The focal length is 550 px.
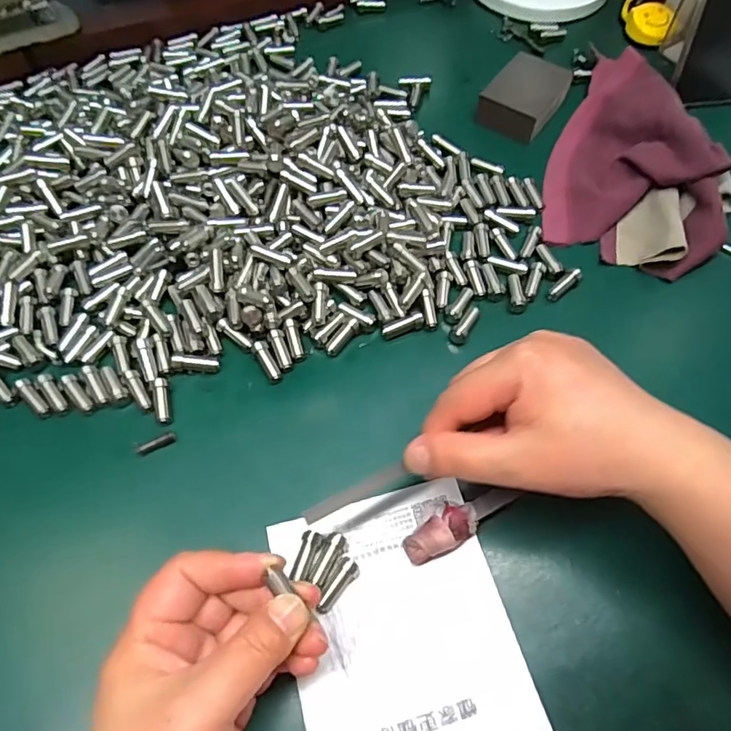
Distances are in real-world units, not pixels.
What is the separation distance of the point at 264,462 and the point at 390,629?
0.113m

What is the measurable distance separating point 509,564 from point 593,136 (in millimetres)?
337

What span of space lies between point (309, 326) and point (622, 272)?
222 mm

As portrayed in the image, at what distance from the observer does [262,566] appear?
9.07 inches

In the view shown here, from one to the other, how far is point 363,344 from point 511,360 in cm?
12.7

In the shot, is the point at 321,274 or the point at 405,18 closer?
the point at 321,274

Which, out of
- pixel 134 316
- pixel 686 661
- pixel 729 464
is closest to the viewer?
pixel 729 464

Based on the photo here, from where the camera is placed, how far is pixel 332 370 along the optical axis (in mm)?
343

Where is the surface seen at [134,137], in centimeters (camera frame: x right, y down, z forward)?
(-16.6, -16.3, 40.0)

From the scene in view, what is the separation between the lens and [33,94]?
463 millimetres

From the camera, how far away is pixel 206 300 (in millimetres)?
346

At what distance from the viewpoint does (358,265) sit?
1.188ft

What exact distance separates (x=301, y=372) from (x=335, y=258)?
0.264 feet

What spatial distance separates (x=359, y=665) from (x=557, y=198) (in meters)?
0.342

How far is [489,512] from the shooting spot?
28.2 centimetres

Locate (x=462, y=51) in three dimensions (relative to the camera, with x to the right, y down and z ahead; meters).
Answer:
(0.091, -0.294, 0.521)

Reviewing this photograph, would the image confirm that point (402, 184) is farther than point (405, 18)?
No

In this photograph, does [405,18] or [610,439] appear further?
[405,18]

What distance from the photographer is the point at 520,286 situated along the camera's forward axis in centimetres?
36.6

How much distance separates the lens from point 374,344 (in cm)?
35.2

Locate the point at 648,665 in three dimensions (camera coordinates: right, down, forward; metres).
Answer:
(0.133, 0.141, 0.256)

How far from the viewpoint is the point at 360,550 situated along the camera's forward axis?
28.4 centimetres

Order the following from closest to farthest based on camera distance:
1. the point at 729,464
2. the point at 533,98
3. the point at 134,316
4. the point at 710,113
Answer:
1. the point at 729,464
2. the point at 134,316
3. the point at 533,98
4. the point at 710,113
